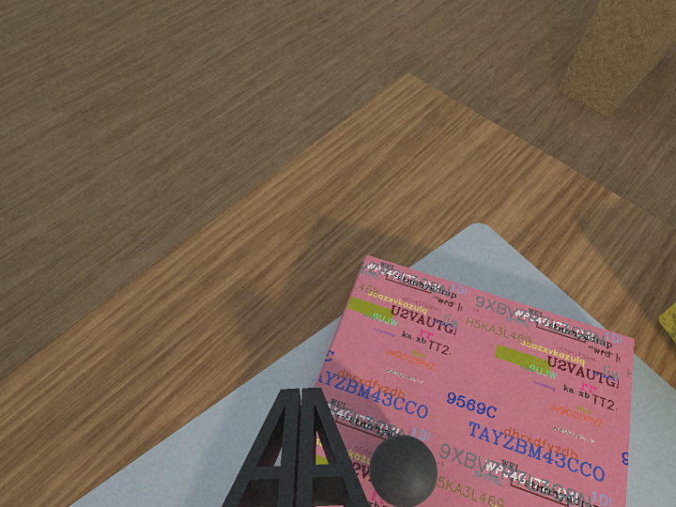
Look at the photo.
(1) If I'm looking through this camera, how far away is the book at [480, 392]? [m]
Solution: 0.275
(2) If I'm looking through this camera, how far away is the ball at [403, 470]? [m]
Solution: 0.225
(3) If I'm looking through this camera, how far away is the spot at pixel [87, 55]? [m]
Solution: 1.542
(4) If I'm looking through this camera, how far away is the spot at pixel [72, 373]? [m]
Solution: 0.290
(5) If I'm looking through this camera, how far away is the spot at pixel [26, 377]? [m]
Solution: 0.288
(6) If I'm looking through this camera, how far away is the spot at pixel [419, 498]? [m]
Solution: 0.227
